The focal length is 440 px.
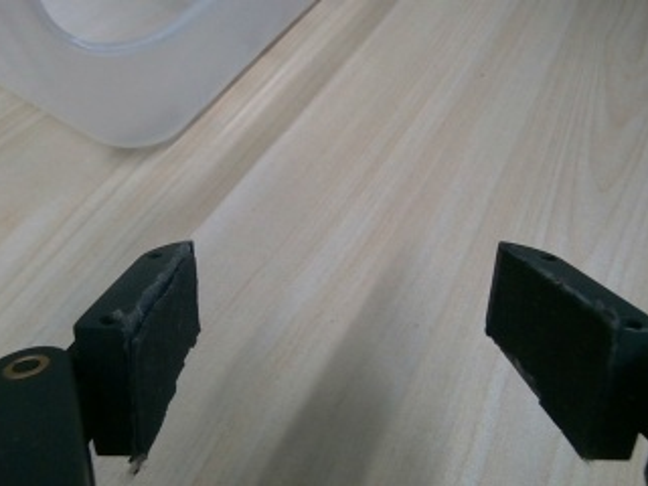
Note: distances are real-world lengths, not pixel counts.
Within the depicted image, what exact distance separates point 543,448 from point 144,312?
0.124 metres

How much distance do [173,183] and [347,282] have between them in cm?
7.1

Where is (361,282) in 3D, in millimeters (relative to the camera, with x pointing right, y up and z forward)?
(12, -13, 148)

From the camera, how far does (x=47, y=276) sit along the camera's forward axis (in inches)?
5.25

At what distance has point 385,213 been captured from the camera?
0.163 metres

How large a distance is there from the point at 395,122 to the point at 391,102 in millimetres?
11

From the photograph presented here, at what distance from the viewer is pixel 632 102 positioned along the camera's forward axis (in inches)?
8.41

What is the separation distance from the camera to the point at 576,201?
17.9 cm

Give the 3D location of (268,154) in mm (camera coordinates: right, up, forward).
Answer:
(-21, 34, 168)

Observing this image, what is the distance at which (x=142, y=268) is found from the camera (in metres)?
0.076

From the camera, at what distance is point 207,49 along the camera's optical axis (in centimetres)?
14.2

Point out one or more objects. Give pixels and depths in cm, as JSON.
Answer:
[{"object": "tub", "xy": [110, 69], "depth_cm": 11.5}]

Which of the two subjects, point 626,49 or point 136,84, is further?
point 626,49

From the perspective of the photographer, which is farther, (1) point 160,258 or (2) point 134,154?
(2) point 134,154

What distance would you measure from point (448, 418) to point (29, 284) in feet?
0.440

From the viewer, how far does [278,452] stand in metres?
0.121

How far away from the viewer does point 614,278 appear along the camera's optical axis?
164mm
